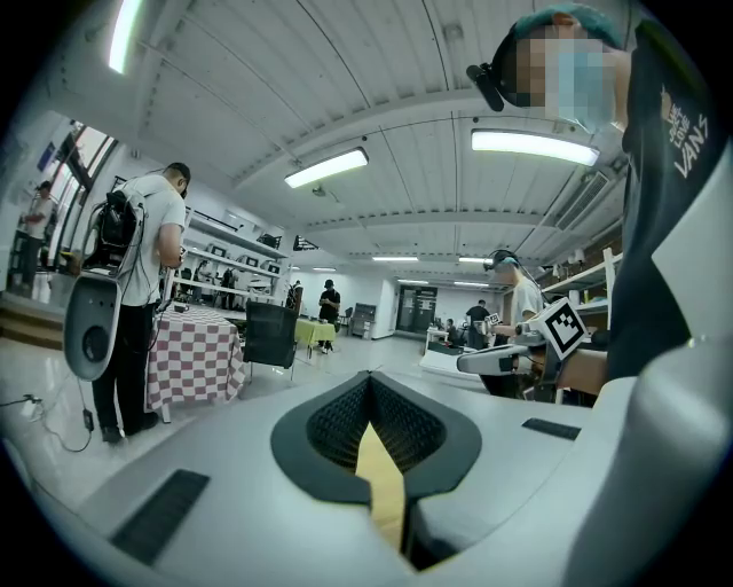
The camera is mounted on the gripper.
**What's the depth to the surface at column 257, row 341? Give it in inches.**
57.9 inches or so.

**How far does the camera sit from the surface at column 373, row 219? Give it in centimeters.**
Close to 339.0 centimeters.

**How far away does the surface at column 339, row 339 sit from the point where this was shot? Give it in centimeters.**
The depth is 526.9 centimeters.

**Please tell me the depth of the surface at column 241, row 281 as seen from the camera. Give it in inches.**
It's roughly 108.8 inches from the lens.

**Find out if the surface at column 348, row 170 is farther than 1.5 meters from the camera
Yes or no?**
yes

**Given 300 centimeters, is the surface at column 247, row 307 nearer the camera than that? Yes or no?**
yes

